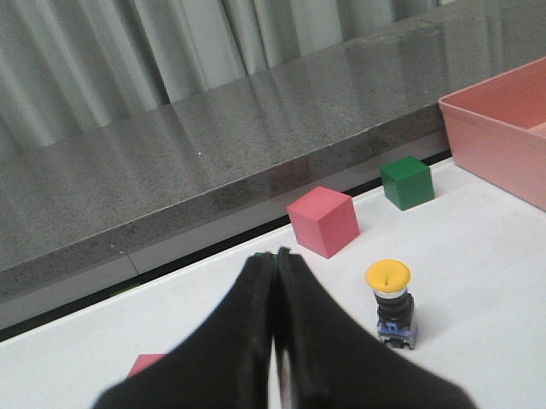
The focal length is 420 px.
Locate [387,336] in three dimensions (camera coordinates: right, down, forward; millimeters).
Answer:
(103, 136, 381)

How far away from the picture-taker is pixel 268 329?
0.090 meters

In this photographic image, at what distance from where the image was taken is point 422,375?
63 millimetres

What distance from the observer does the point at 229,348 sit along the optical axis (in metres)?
0.071

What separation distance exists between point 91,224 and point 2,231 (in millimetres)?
187

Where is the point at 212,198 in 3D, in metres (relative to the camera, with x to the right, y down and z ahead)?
(-0.084, 0.017, 0.567)

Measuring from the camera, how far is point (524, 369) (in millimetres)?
335

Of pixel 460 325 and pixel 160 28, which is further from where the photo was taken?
pixel 160 28

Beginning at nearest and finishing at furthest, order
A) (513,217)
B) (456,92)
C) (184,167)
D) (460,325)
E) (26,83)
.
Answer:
(460,325), (513,217), (456,92), (184,167), (26,83)

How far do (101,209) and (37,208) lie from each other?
0.158 metres

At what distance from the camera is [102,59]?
1083mm

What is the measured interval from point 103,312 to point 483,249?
1.548ft

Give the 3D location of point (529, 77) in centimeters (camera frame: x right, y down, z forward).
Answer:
(36.5, -15.4, 60.3)

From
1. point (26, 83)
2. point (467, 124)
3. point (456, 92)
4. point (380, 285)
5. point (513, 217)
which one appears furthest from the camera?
point (26, 83)

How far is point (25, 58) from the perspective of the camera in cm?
101.5

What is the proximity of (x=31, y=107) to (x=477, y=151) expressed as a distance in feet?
3.275

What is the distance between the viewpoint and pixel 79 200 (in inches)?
26.34

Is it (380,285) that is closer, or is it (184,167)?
(380,285)

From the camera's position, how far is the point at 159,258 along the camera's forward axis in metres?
0.588

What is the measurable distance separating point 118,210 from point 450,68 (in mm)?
582

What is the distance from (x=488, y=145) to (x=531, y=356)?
26.4 centimetres

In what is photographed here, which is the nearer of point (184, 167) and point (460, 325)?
point (460, 325)

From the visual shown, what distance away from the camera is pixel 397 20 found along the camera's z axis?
125.9 centimetres
